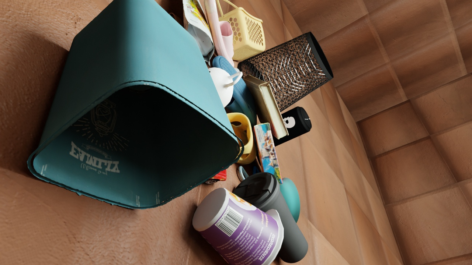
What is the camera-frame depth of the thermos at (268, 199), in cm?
74.1
